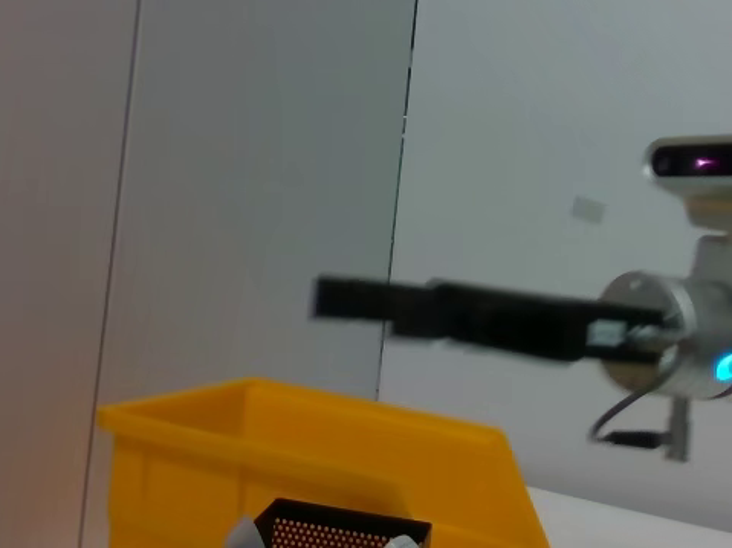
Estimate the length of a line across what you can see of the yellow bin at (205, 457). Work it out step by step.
Physical size ~ 22.2 cm
Opposite edges: (113, 463), (514, 463)
Size in pixels = 514 - 113 = 401 px
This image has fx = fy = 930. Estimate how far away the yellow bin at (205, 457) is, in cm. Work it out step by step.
Distance = focal length * physical size / size in pixels = 930 * 22.2 / 401 = 51.5 cm
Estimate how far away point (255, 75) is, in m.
0.731
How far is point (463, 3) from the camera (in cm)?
96.8
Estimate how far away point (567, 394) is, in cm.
89.8
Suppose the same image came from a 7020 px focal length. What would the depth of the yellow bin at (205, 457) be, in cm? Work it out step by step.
Distance = focal length * physical size / size in pixels = 7020 * 22.2 / 401 = 388.6 cm
